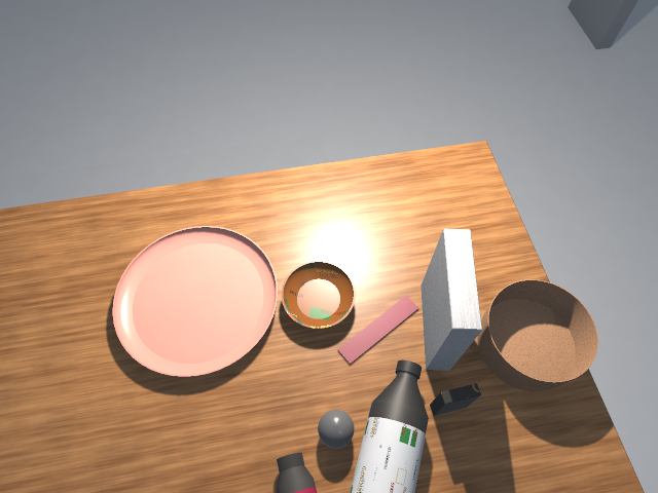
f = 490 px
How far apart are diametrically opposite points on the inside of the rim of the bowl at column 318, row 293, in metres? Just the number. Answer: 0.095
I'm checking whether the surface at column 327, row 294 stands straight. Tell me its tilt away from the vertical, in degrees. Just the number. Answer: 90
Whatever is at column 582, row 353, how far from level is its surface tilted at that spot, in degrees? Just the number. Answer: 87
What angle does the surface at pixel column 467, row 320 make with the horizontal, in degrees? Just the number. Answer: 0
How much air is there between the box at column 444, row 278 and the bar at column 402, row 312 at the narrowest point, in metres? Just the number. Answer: 0.005
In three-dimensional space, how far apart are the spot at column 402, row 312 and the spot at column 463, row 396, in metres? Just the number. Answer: 0.151
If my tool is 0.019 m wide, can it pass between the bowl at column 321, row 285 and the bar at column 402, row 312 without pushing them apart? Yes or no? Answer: Yes.
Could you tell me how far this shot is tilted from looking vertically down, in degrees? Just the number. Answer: 30
